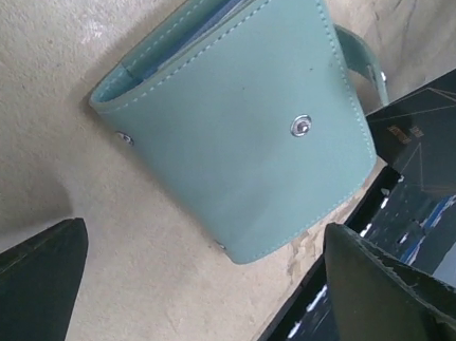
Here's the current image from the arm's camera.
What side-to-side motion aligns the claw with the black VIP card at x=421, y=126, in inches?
3.6 right

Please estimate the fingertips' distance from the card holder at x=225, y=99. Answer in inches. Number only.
1.7

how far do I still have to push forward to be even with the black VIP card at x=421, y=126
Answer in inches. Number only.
2.3

